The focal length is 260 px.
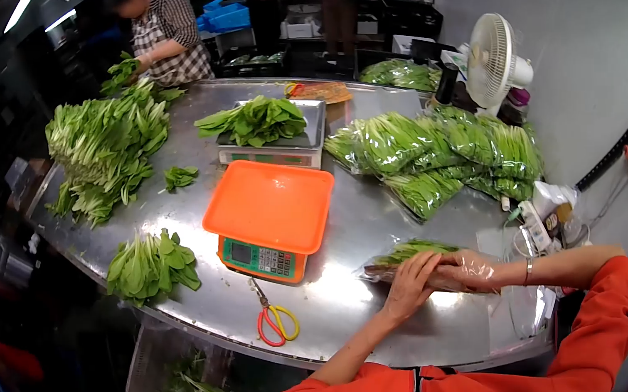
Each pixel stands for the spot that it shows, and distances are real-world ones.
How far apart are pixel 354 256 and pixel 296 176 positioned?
0.867 feet

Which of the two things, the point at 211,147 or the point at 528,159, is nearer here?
the point at 528,159

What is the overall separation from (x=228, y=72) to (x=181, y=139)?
133.2cm

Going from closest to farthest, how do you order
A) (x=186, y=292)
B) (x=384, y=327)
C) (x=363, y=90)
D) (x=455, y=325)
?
(x=384, y=327) < (x=455, y=325) < (x=186, y=292) < (x=363, y=90)

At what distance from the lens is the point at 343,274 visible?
651 millimetres

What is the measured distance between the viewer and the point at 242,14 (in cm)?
227.0

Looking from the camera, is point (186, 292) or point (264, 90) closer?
point (186, 292)

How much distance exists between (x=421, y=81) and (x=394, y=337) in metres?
1.144

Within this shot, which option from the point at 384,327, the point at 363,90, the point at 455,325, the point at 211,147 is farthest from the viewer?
the point at 363,90

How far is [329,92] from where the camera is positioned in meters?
1.050

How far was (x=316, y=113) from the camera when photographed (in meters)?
0.836

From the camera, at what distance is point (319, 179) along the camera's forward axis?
0.667m

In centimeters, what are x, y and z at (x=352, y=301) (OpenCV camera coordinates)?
(10.0, 27.0, 60.6)

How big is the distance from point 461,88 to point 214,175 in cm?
108.9

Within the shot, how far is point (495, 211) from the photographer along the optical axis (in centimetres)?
76.5

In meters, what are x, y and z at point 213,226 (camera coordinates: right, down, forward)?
(-0.246, 0.079, 0.597)

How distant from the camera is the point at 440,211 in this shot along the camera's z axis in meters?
0.745

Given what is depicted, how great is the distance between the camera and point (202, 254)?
2.267 feet

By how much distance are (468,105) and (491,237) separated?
0.590 meters

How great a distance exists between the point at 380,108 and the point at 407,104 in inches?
4.95

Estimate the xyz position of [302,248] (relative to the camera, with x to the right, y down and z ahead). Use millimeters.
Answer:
(-25, 121, 582)

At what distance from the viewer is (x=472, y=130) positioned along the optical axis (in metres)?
0.660

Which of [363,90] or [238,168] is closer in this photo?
[238,168]
